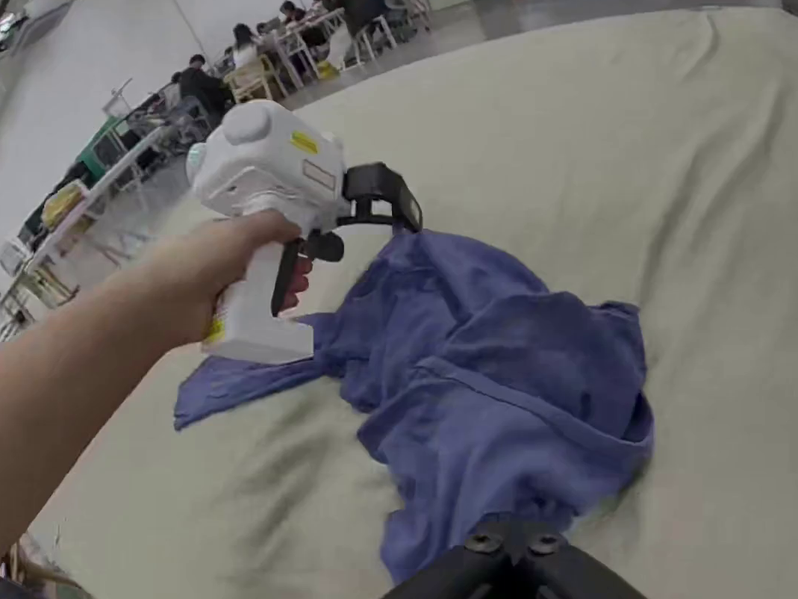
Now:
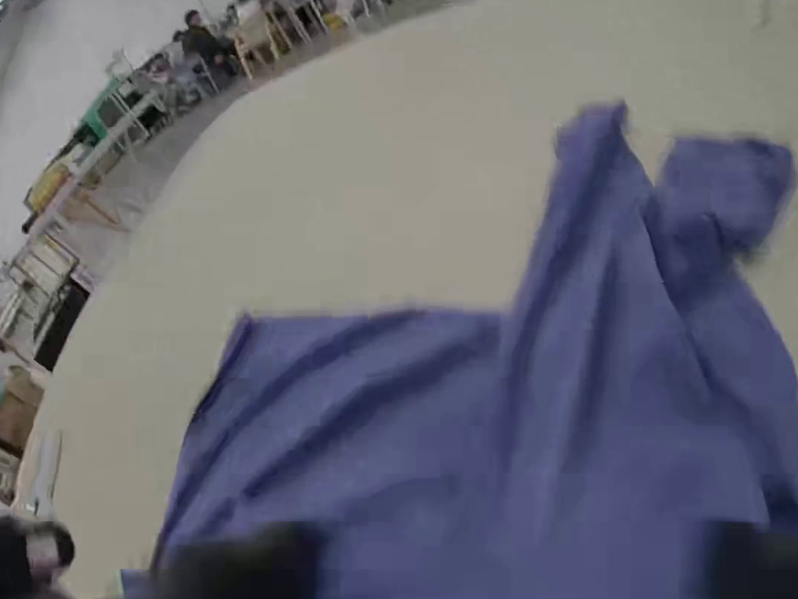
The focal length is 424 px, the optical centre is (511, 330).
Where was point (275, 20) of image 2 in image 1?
[270, 66]
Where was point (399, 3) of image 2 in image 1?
[389, 52]
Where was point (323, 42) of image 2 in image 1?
[316, 89]
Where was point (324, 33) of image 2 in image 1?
[317, 81]
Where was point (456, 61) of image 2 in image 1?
[437, 102]
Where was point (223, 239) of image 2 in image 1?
hidden
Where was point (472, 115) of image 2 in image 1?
[449, 146]
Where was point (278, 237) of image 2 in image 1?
hidden
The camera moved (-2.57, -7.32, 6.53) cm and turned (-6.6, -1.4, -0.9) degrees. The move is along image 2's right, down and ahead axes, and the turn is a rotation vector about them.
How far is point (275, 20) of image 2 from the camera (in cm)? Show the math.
Match in image 1: (270, 66)
Lens distortion: too large to triangulate
Depth by eye: about 369.2 cm
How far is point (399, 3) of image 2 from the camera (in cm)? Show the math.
Match in image 1: (389, 52)
Lens distortion: too large to triangulate
Depth by eye: about 369.5 cm
